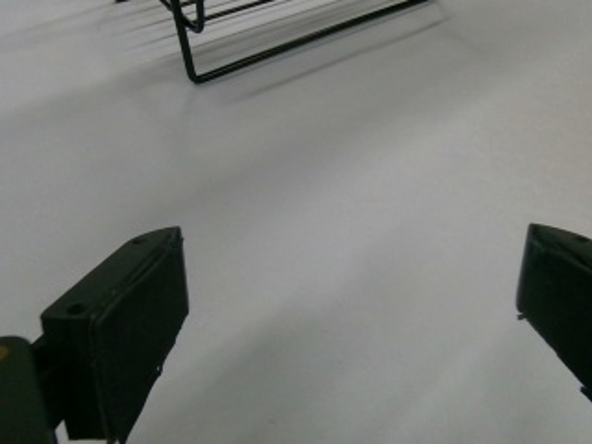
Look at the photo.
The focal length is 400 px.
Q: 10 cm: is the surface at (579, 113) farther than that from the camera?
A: yes
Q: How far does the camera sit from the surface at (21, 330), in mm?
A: I'd estimate 136 mm.
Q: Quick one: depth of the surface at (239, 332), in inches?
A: I'd estimate 5.4 in.
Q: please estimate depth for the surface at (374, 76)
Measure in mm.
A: Looks like 229 mm.
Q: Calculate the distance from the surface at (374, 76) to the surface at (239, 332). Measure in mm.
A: I get 165 mm.
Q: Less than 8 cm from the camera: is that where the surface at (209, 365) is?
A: no
